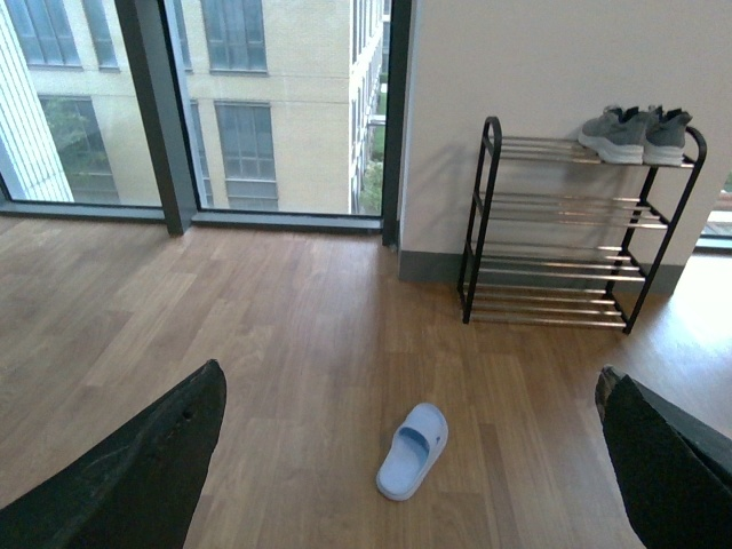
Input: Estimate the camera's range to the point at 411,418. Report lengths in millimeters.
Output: 890mm
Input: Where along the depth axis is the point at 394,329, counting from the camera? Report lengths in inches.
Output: 47.0in
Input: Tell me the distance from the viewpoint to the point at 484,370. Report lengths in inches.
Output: 42.2in
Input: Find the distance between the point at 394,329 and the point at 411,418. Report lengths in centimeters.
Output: 33.6cm
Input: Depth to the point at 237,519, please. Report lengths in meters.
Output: 0.763m
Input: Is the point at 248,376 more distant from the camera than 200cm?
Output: no
